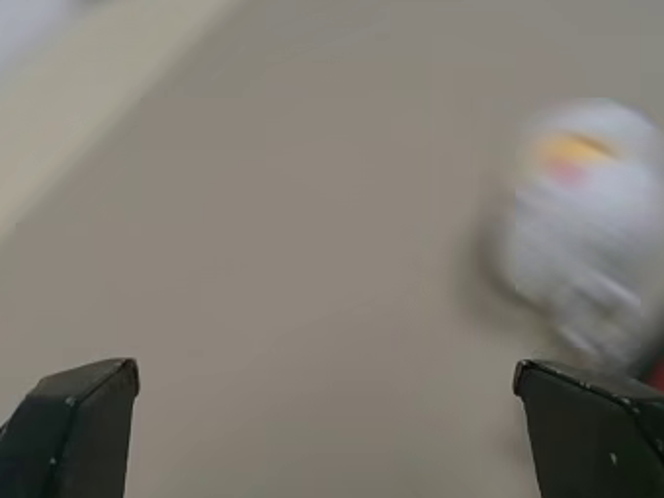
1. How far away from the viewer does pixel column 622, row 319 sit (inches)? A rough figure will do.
Looks like 9 inches.
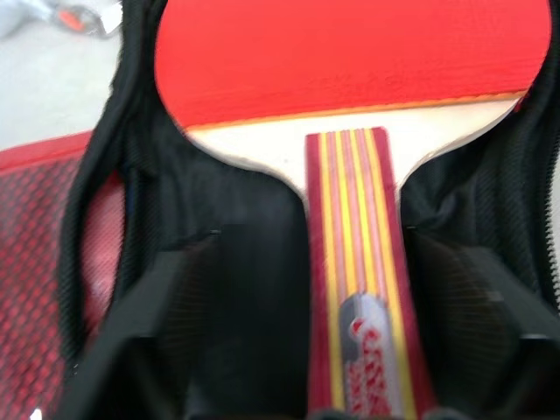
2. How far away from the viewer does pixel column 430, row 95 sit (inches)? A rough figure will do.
Looks like 4 inches.
